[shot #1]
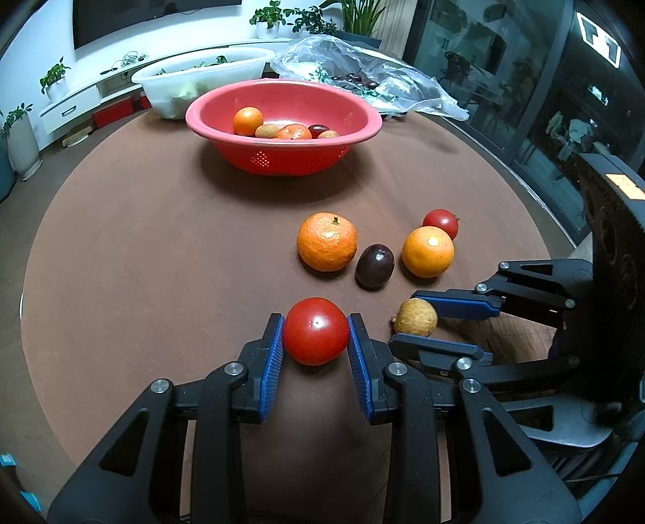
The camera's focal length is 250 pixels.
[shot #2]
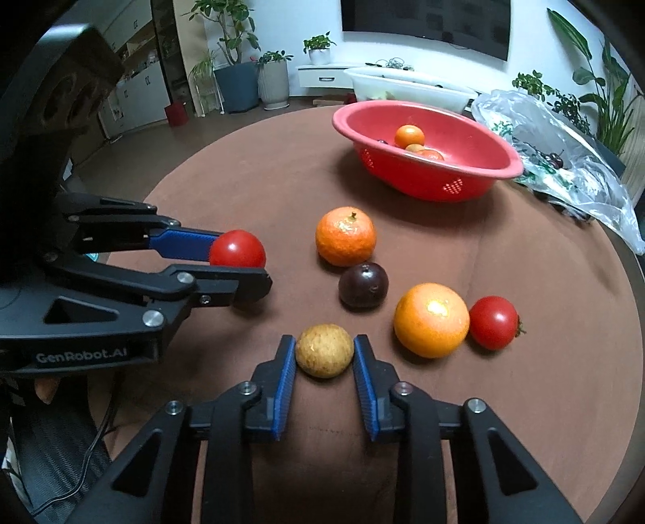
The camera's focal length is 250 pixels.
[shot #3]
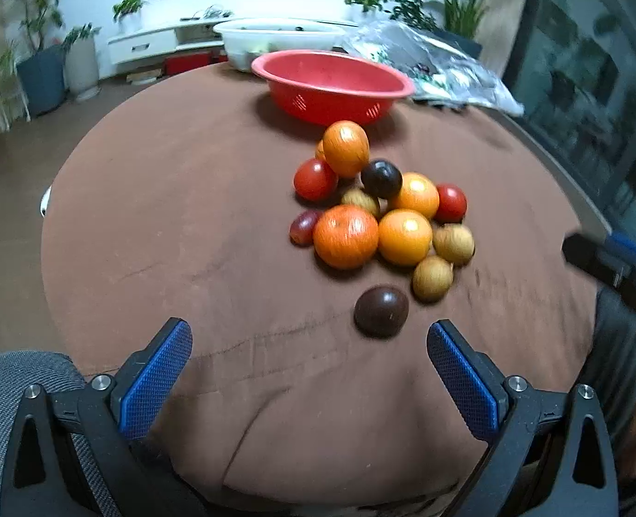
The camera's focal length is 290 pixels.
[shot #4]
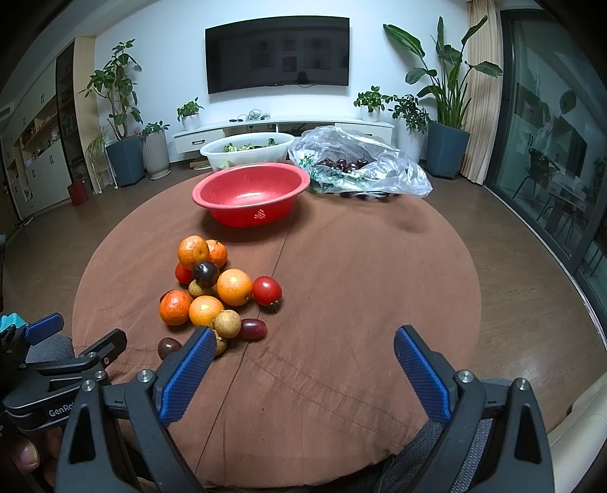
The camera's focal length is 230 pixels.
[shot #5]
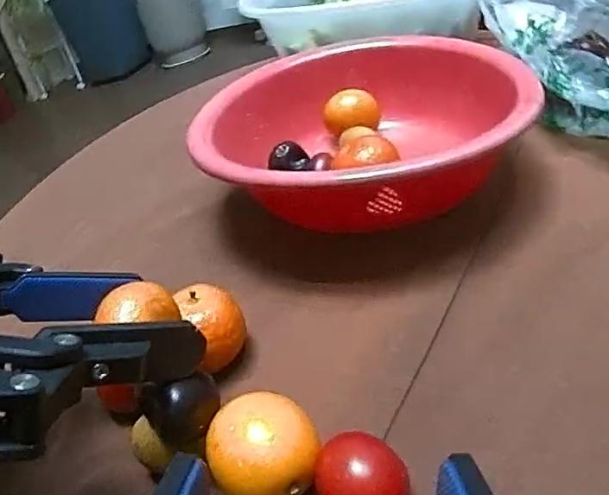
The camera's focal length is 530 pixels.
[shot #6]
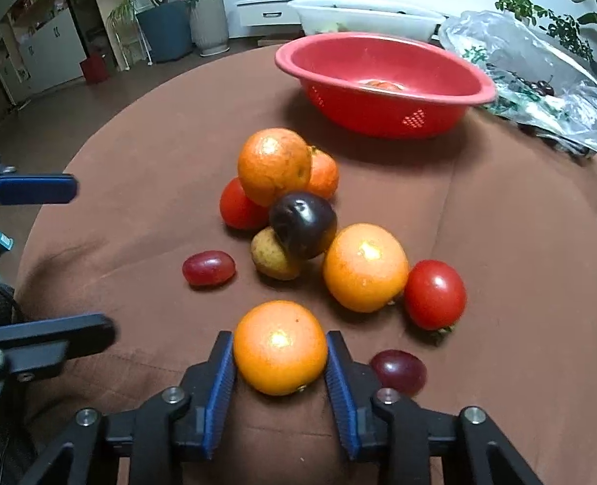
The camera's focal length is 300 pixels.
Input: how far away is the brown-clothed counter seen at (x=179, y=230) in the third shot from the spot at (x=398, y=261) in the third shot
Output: 5.8 inches.
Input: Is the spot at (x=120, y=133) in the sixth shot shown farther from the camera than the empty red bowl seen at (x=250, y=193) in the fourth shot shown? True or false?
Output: False.
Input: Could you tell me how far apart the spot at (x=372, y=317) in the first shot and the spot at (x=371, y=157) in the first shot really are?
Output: 7.8 inches.
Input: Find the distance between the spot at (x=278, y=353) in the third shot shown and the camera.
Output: 5.5 inches.
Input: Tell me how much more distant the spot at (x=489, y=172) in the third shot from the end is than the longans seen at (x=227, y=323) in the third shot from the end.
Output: 66.4 inches.
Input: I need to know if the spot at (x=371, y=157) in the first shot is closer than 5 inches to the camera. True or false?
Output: False.
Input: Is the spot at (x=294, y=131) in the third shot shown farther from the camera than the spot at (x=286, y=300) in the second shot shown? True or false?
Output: True.
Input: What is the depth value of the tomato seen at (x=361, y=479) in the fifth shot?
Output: 5.6 inches.
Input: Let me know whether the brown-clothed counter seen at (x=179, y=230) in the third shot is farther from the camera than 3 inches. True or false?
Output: True.
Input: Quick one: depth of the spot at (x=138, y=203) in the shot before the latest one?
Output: 14.4 inches.
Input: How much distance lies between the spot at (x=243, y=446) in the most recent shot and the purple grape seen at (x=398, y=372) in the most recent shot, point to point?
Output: 2.8 inches.
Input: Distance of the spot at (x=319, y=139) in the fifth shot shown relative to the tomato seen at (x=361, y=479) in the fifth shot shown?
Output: 10.2 inches.
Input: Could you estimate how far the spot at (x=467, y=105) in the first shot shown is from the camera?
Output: 72.1 inches.
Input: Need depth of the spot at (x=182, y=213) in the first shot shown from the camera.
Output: 7.3 inches.
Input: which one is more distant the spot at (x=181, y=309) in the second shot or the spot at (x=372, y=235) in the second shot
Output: The spot at (x=372, y=235) in the second shot.
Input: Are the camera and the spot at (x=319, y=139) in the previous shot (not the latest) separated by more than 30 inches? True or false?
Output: False.
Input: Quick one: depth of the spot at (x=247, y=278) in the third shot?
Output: 6.5 inches.
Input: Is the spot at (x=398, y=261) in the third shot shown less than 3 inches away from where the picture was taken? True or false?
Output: False.
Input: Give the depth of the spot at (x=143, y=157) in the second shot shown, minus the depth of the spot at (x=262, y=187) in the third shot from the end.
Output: 50.2 inches.
